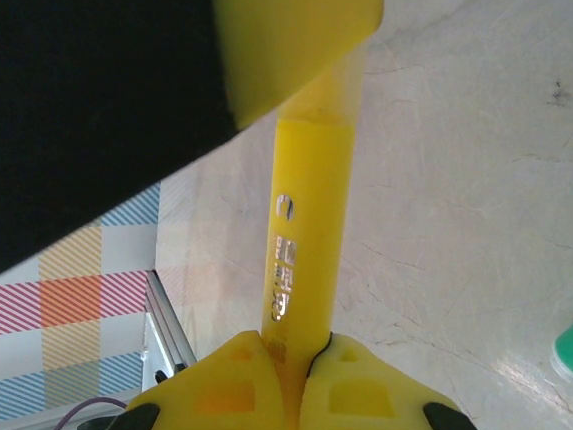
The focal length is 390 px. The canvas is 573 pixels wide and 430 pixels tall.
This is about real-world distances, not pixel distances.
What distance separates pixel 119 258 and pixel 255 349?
0.626 m

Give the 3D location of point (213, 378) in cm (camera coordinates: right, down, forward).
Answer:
(-1.3, 3.0, 7.1)

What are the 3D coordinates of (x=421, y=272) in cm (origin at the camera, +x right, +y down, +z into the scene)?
(6.2, 2.6, 18.0)

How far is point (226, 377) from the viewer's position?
0.071m

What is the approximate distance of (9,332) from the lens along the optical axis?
59.8 cm

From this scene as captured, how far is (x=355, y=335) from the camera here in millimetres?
221

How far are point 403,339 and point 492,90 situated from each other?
0.117 meters

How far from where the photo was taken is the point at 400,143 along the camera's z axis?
18.8 centimetres

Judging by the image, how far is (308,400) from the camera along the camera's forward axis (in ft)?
0.209

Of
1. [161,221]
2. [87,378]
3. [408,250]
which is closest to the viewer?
[408,250]

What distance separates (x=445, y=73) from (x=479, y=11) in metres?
0.025

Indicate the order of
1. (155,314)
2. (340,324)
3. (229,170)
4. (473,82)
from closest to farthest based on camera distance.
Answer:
(473,82) < (340,324) < (229,170) < (155,314)

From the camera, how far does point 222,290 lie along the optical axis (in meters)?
0.387

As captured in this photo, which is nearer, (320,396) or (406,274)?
(320,396)

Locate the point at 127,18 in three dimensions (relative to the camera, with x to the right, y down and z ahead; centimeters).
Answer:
(-1.3, -1.6, 3.2)

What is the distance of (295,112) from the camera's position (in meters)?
0.064

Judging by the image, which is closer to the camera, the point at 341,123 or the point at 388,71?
the point at 341,123

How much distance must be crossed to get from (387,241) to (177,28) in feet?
0.581

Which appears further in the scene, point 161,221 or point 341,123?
point 161,221

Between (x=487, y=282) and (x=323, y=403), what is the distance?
115mm

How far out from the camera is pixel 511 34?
0.141m

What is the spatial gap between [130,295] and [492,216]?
653 millimetres

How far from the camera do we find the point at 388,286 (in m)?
0.197
